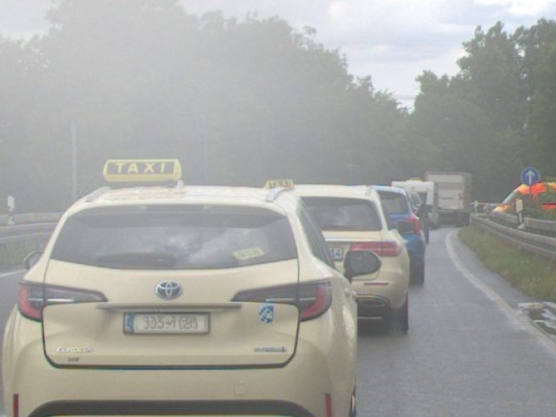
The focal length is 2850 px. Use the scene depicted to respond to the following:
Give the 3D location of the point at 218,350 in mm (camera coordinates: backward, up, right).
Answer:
(-13530, -670, -282)

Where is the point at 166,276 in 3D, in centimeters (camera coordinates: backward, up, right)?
(-1354, -32, -53)

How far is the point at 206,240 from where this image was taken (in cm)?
1383

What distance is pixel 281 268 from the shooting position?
13667 millimetres

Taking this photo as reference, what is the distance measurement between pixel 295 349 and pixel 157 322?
67cm

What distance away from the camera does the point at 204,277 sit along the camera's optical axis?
1354cm

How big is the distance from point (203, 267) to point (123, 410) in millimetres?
771

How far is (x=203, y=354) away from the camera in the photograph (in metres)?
13.5

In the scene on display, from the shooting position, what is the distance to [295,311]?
1354 centimetres

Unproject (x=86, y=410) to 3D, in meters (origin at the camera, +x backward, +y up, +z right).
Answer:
(-13.52, -0.95, -0.91)

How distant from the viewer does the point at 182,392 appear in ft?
44.0

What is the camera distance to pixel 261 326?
13.5 metres

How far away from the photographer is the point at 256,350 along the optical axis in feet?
44.3

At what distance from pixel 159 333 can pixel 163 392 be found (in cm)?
29

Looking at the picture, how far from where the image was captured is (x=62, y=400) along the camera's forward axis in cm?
1353

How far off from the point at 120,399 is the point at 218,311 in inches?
24.3

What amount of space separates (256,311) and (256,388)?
360mm

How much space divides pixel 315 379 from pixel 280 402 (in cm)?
20
